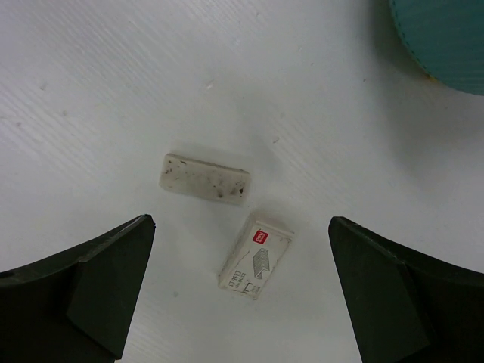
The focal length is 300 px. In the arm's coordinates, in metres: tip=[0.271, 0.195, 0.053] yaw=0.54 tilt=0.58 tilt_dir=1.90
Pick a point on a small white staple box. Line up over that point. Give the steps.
Small white staple box: pixel (265, 238)
Going straight down, the gripper lands at: (231, 195)
Error right in the image ≈ 0.021 m
Error up in the image ≈ -0.029 m
Image right, in the arm's axes = (cos(yaw), sin(yaw)) = (cos(0.54), sin(0.54)) = (0.858, 0.514)
Image up, in the arm's axes = (-sin(yaw), cos(yaw)) = (-0.514, 0.858)
Move = error right × image right + error up × image up = 0.021 × (0.858, 0.514) + (-0.029) × (-0.514, 0.858) = (0.033, -0.014) m
Goal = tip + move = (0.271, 0.195) + (0.033, -0.014) = (0.304, 0.181) m
Distance to move = √(0.033² + (-0.014)²) = 0.036 m
Lined up to begin with (within 0.02 m)? 0.036 ≥ 0.02, so no
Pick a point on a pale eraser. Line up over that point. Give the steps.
Pale eraser: pixel (185, 175)
Going straight down, the gripper lands at: (231, 195)
Error right in the image ≈ -0.028 m
Error up in the image ≈ 0.014 m
Image right, in the arm's axes = (cos(yaw), sin(yaw)) = (cos(0.54), sin(0.54)) = (0.858, 0.514)
Image up, in the arm's axes = (-sin(yaw), cos(yaw)) = (-0.514, 0.858)
Move = error right × image right + error up × image up = -0.028 × (0.858, 0.514) + 0.014 × (-0.514, 0.858) = (-0.031, -0.002) m
Goal = tip + move = (0.271, 0.195) + (-0.031, -0.002) = (0.240, 0.193) m
Distance to move = √((-0.031)² + (-0.002)²) = 0.031 m
Lined up to begin with (within 0.02 m)? 0.031 ≥ 0.02, so no
